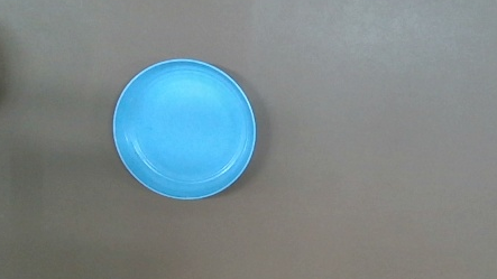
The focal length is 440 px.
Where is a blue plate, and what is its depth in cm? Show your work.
Location: (183, 124)
Endpoints: (113, 129), (255, 129)
Span in pixels = 255 - 113 = 142 px
Real span ~ 19.6 cm
Depth = focal length * real span / span in pixels = 440 * 19.6 / 142 = 60.7 cm
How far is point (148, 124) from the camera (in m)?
0.612
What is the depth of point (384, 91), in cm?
61.5
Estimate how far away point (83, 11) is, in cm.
59.3
